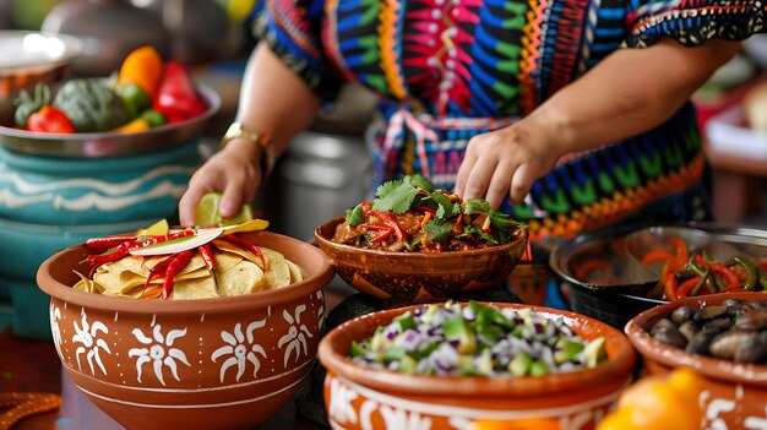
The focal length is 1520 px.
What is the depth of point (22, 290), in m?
1.801
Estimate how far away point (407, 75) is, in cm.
185.0
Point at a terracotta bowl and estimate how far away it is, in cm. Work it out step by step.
Location: (420, 268)
Edge pixels: (330, 261), (509, 271)
Size in pixels = √((509 − 330)² + (271 − 261)²) = 179 px
Physical size ≈ 17.0 cm
Distance = focal length × physical size ÷ size in pixels = 1520 × 17.0 ÷ 179 = 144.4 cm
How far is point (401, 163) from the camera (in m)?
1.978
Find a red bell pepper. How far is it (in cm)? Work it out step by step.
Location: (178, 94)
Edge pixels: (169, 61), (184, 119)
Size in pixels = √((184 − 169)² + (119 − 61)²) = 60 px
Physical size ≈ 8.0 cm
Distance = focal length × physical size ÷ size in pixels = 1520 × 8.0 ÷ 60 = 202.7 cm
